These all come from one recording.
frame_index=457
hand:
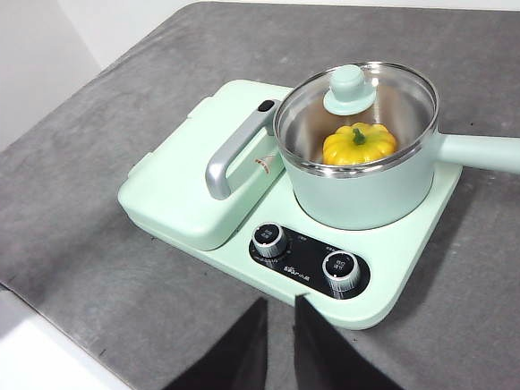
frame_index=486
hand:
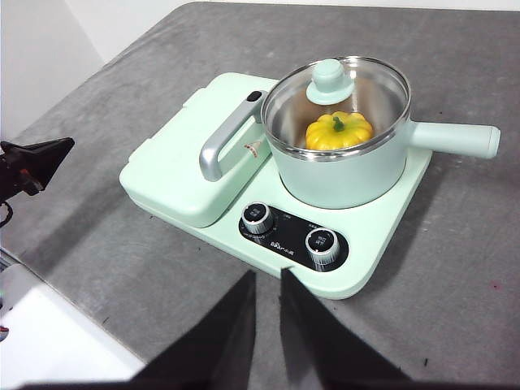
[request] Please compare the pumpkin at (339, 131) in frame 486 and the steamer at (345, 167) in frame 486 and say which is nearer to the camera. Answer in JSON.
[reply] {"value": "steamer"}
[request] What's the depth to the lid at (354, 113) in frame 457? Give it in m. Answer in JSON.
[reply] {"value_m": 0.368}
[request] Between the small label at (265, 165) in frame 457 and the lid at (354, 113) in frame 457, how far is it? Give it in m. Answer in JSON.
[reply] {"value_m": 0.133}
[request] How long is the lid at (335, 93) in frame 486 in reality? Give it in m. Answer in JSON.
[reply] {"value_m": 0.152}
